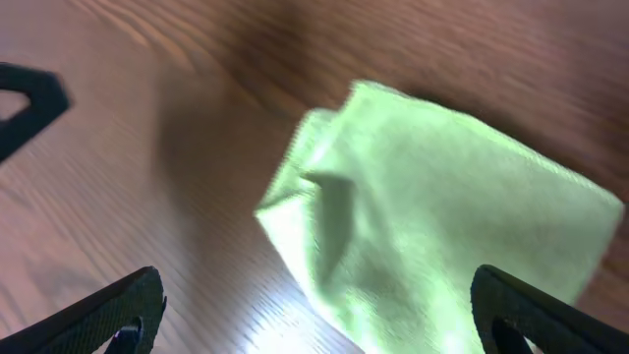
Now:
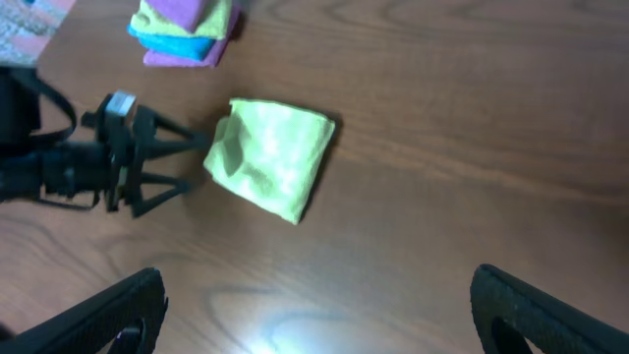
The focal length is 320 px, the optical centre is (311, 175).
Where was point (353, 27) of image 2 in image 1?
out of view
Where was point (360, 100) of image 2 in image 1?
out of view
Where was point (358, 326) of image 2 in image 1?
out of view
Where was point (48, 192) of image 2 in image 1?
out of view
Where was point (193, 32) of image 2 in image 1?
out of view
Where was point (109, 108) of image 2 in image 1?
out of view
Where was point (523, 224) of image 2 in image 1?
out of view
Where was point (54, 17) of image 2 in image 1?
out of view
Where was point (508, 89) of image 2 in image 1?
out of view
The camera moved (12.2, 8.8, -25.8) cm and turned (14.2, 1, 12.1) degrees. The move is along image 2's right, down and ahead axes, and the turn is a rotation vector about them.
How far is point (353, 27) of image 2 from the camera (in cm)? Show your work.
Same point in image 1: out of view, so can't triangulate
Estimated depth ≈ 48.4 cm
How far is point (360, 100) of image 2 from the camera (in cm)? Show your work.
Same point in image 1: out of view, so can't triangulate
Estimated depth ≈ 43.2 cm
